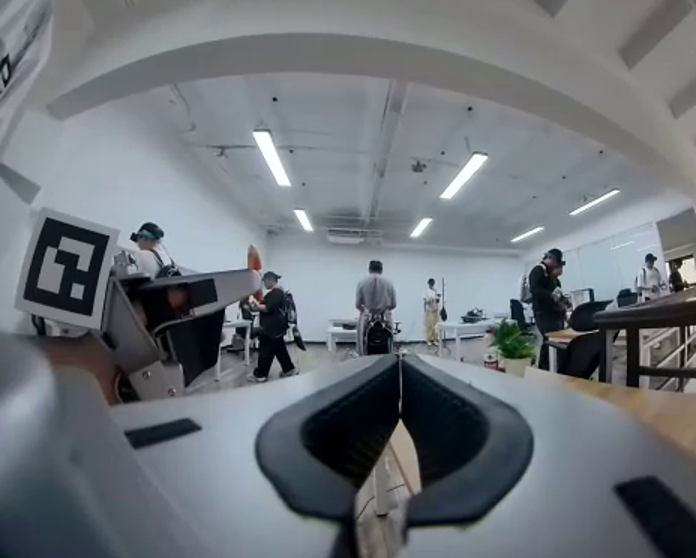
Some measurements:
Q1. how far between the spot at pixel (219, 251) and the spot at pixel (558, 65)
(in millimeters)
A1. roughly 5461 mm

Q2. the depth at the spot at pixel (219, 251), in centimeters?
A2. 440.6 cm from the camera.

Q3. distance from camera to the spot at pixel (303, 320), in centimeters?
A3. Roughly 617.7 cm from the viewpoint.

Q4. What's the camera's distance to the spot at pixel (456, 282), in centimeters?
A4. It's 579.3 cm away.

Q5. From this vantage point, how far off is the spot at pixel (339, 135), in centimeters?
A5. Close to 290.3 cm.

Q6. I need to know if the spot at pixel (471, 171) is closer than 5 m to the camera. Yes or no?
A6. yes

